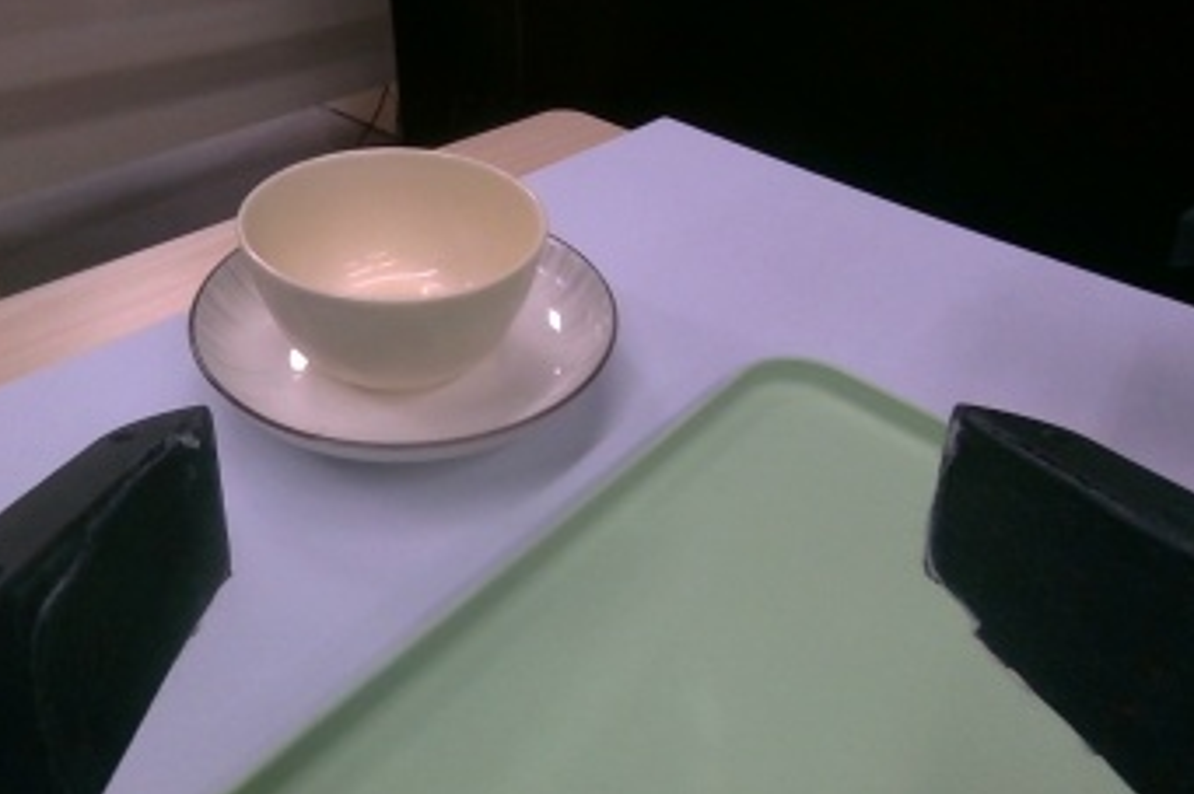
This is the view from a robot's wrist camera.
Q: Ignore everything else; how wide is the bowl (mm)? Tell me briefly.
A: The bowl has a width of 101 millimetres.
Q: If I'm looking through this camera, how far away is the bowl (mm)? Answer in a sentence.
A: The distance between the camera and the bowl comes out to 359 millimetres.
Q: depth from camera for the white plate
In mm, please. Answer in a sentence.
A: From the viewpoint of this photo, the white plate is 336 millimetres away.
